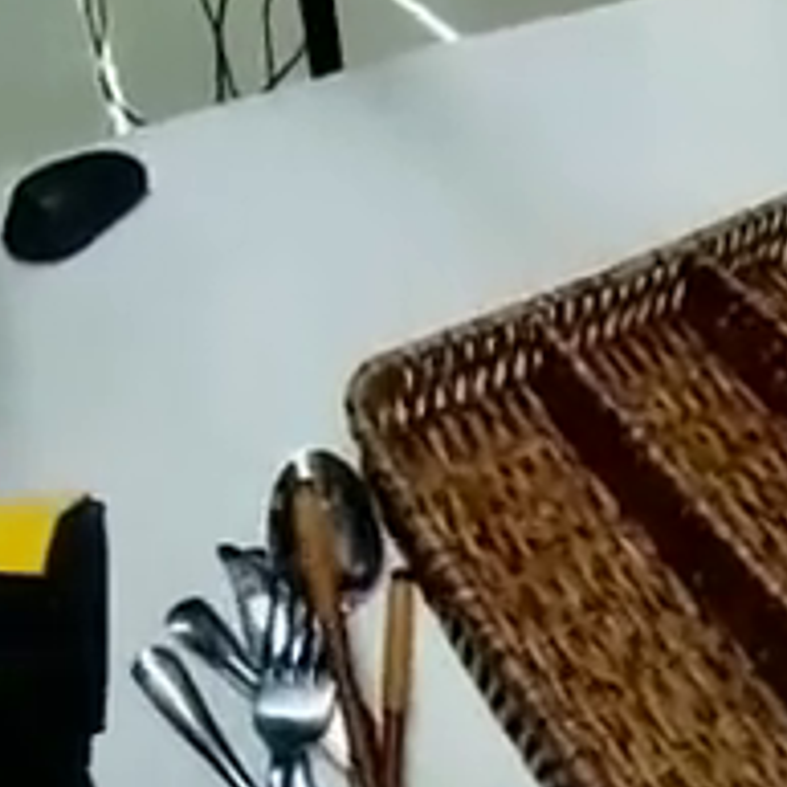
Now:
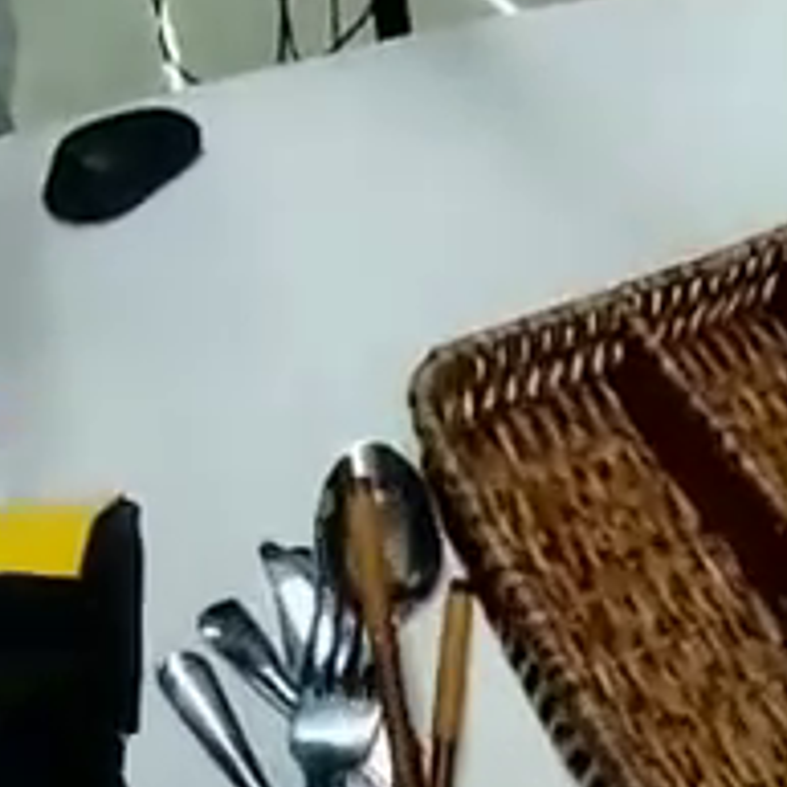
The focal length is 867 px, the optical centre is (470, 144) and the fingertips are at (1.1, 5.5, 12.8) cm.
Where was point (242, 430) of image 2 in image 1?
[193, 447]
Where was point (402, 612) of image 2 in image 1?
[349, 600]
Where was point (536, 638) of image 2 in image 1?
[468, 613]
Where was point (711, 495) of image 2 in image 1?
[626, 484]
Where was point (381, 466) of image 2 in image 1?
[323, 470]
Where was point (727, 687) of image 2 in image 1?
[649, 656]
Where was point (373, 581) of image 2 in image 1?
[320, 572]
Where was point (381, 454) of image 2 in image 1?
[323, 459]
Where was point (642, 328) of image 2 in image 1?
[556, 335]
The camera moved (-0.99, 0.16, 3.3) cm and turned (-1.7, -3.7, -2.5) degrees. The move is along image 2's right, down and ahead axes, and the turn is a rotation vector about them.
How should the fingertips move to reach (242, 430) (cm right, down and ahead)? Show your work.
Match in image 1: (193, 447)
Lens distortion: too large to triangulate
Depth ≈ 33.0 cm
Right of the camera ≈ -9.3 cm
Down from the camera ≈ 11.6 cm
From the fingertips = (right, down, depth) - fingertips = (-9.3, 11.6, 33.0) - (1.1, 5.5, 12.8) = (-10.4, 6.1, 20.2) cm
Between the fingers? no
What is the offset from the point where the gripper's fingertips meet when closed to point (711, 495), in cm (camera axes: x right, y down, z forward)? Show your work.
Match in image 1: (626, 484)
Lens distortion: too large to triangulate
Depth ≈ 27.4 cm
Right of the camera ≈ 8.3 cm
Down from the camera ≈ 12.2 cm
From the fingertips = (right, down, depth) - fingertips = (8.3, 12.2, 27.4) - (1.1, 5.5, 12.8) = (7.2, 6.7, 14.6) cm
Between the fingers? no
